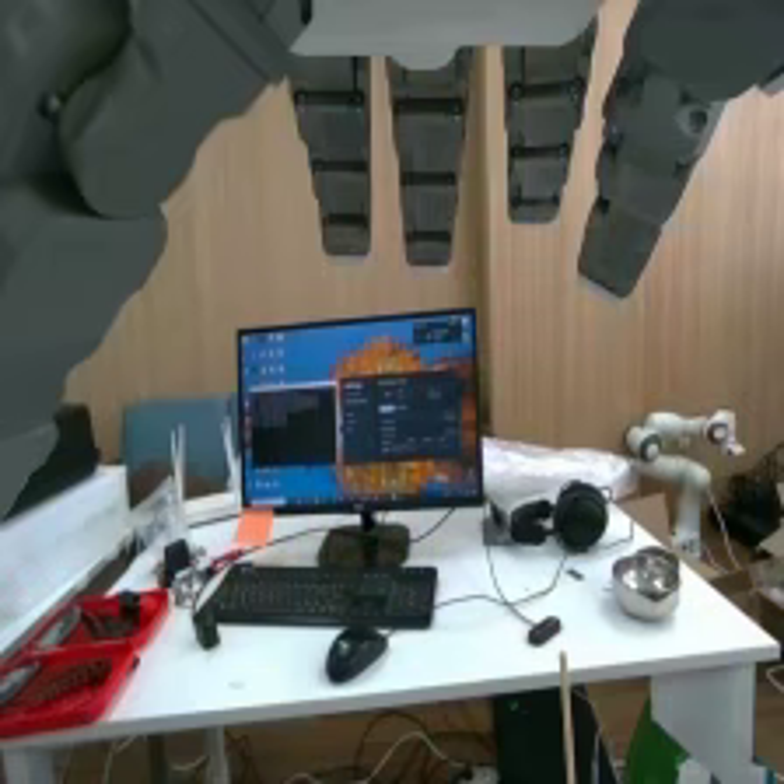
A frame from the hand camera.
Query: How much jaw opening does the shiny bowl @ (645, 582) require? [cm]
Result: ~11.4 centimetres
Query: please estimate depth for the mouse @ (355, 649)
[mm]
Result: ~737 millimetres
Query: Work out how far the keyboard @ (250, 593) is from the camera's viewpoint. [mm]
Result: ~939 millimetres
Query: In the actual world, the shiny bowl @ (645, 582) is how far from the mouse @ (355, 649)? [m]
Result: ~0.494 metres
